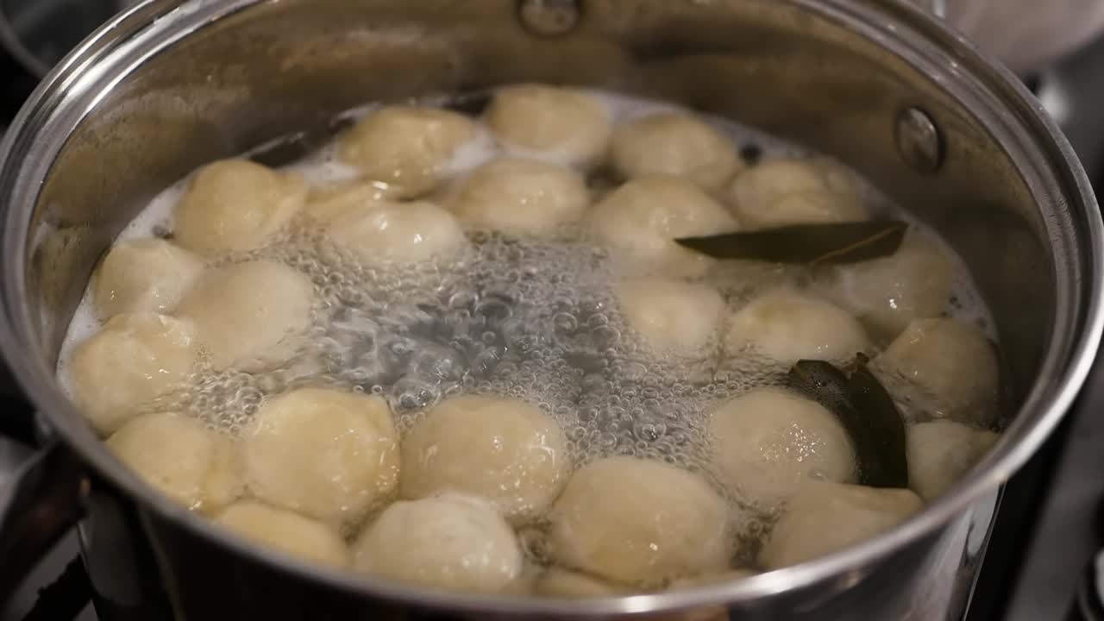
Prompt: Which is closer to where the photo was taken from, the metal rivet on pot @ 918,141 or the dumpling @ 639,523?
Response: the dumpling

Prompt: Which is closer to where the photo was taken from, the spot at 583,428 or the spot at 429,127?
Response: the spot at 583,428

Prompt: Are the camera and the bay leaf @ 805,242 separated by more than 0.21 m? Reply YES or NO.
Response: YES

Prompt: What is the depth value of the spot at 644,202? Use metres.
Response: 0.445 m

